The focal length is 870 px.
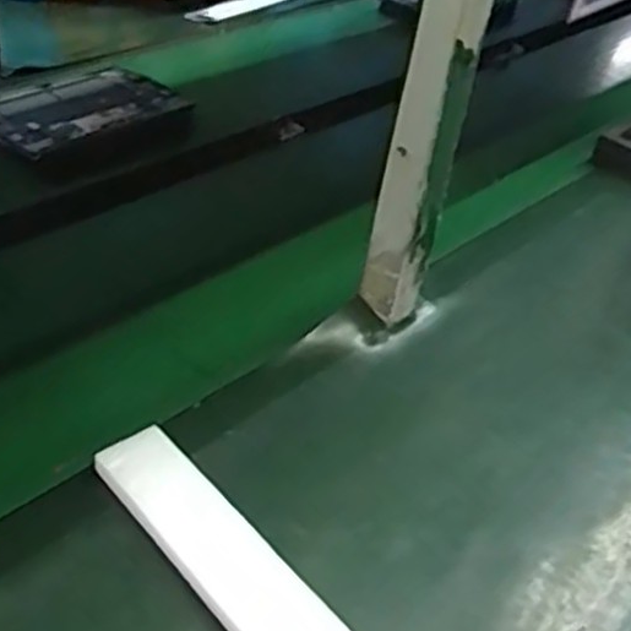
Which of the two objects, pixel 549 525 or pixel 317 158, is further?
pixel 317 158

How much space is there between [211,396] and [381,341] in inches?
6.77

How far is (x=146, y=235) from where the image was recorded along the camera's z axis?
929mm

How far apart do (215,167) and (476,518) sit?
564 millimetres

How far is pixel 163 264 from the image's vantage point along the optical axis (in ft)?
3.028

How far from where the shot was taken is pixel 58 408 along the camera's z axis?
655 mm

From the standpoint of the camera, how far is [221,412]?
2.242 ft

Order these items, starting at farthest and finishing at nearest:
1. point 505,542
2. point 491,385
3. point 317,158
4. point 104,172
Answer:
point 317,158 → point 104,172 → point 491,385 → point 505,542

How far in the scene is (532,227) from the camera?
0.992 meters

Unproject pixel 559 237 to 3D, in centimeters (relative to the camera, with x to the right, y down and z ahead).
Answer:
(27.0, -8.8, 101.3)

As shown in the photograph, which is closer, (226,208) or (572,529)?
(572,529)

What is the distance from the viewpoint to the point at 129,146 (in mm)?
990

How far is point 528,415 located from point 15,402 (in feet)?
1.381

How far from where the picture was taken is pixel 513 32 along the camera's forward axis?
160.2cm

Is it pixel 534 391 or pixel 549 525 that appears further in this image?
pixel 534 391

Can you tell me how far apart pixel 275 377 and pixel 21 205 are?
1.168 feet

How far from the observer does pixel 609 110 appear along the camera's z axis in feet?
4.379

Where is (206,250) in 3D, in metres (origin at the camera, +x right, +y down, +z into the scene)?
(-0.124, -0.072, 0.953)

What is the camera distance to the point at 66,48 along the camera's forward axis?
1.341 meters

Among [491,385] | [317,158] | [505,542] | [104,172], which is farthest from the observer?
[317,158]

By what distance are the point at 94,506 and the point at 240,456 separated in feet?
0.385

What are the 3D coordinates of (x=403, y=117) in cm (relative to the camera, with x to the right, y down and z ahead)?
(6.7, -15.7, 69.5)

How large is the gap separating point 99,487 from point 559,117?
0.957m
